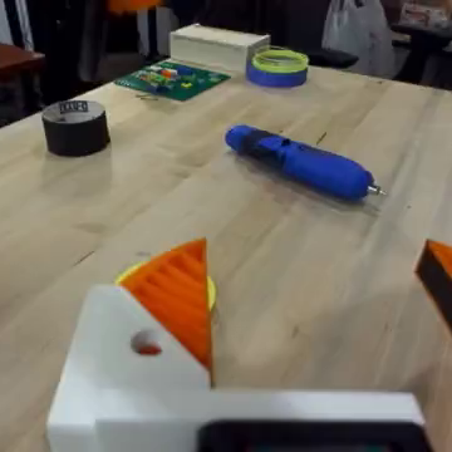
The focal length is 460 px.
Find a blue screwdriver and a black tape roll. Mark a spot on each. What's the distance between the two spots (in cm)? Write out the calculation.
Blue screwdriver: at (315, 167), depth ≈ 53.7 cm
Black tape roll: at (75, 119), depth ≈ 60.8 cm
Difference in the image plane ≈ 31.1 cm
Depth difference = 60.8 - 53.7 = 7.1 cm
Straight-line distance = √(difference in the image plane² + depth difference²) = √(31.1² + 7.1²) = 31.9 cm
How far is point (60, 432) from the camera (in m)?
0.115
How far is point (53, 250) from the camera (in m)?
0.456
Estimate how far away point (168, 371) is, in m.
0.127
